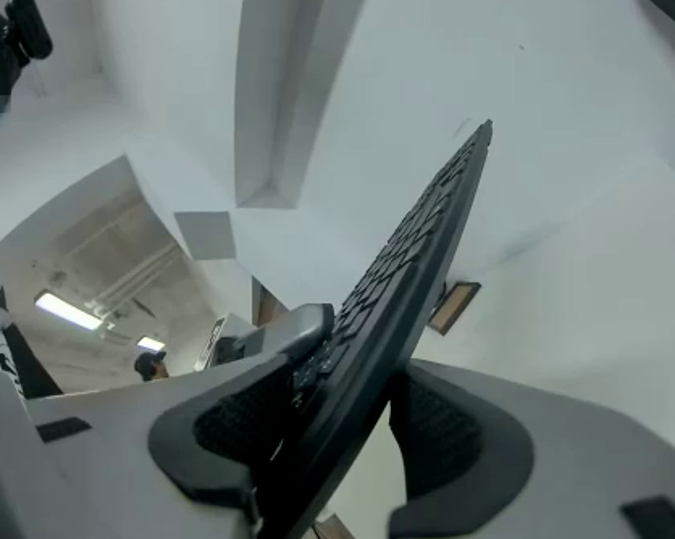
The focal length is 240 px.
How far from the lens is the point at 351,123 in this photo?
0.456m

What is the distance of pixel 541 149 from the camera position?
0.289 m

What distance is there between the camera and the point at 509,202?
37.7 centimetres

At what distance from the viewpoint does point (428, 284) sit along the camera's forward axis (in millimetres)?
103

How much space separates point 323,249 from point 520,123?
595mm

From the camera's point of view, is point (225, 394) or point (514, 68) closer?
point (225, 394)

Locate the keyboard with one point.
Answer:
(415, 259)

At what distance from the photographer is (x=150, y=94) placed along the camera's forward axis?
1.789 ft

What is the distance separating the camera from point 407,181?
18.72 inches

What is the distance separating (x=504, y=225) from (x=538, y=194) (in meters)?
0.088

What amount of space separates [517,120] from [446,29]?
0.597 ft

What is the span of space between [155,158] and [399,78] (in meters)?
0.847

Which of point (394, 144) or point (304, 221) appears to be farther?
point (304, 221)

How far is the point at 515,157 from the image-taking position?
12.71 inches

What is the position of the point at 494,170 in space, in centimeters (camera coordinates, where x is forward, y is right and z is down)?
(35.9, 27.6, -16.6)

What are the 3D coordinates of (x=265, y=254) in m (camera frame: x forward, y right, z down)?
(0.783, -0.236, -0.047)

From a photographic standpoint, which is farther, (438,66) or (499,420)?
(438,66)

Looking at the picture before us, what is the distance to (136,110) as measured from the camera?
2.156 feet
